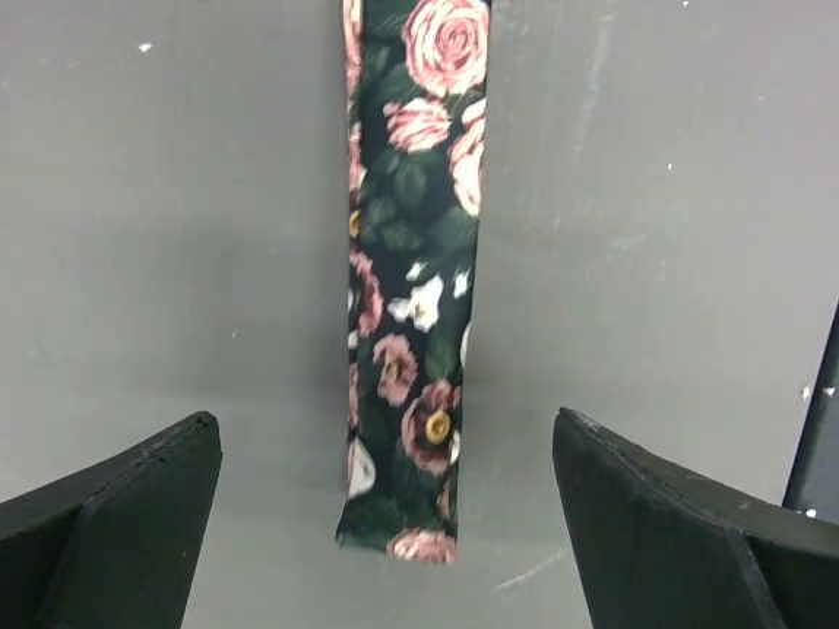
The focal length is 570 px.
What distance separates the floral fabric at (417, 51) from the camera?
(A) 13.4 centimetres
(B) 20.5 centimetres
A
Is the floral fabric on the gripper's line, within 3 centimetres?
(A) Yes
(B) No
B
